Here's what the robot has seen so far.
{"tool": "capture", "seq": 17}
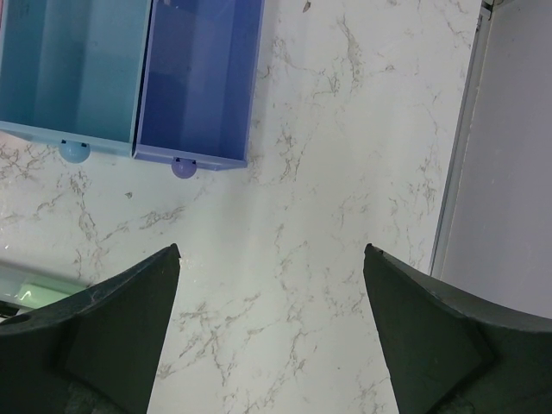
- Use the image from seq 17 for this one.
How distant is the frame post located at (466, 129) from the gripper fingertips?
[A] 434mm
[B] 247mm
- [A]
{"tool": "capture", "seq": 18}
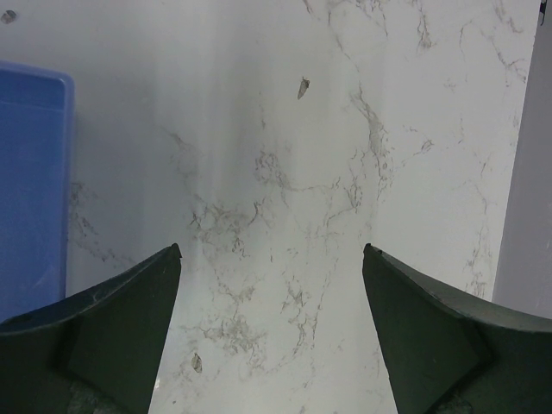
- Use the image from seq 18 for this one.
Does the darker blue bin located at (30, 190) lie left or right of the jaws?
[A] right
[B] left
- [B]
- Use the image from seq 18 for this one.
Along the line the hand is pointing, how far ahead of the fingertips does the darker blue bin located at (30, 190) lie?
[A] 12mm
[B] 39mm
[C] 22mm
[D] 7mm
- [C]
